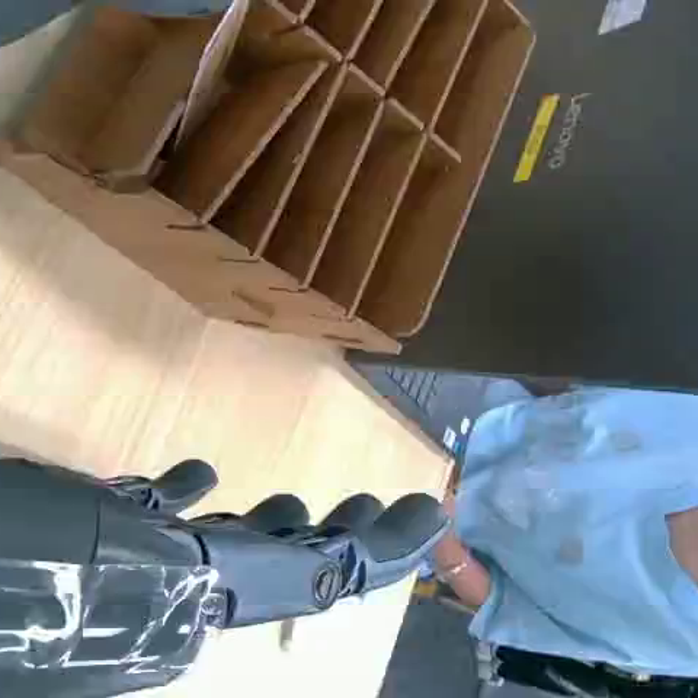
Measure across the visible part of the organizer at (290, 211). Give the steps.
Actual size ≈ 19.1 cm
Edges: (67, 47), (472, 201)
Size in the image = √((472 − 67)² + (201 − 47)²) = 433 px
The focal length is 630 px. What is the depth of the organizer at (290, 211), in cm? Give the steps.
Depth = focal length × actual size / size in the image = 630 × 19.1 / 433 = 27.8 cm
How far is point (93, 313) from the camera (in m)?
0.30
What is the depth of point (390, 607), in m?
0.58
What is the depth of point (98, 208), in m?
0.26
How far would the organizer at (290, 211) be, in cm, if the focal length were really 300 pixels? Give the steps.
Depth = focal length × actual size / size in the image = 300 × 19.1 / 433 = 13.2 cm
